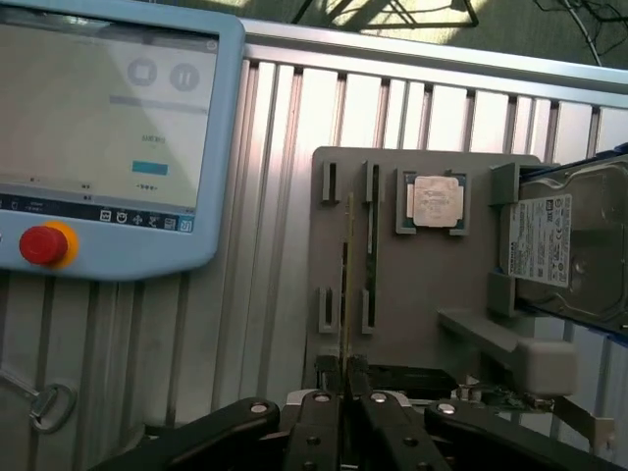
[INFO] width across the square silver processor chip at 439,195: 44 millimeters.
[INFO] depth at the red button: 280 millimeters.
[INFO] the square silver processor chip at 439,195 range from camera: 331 millimeters.
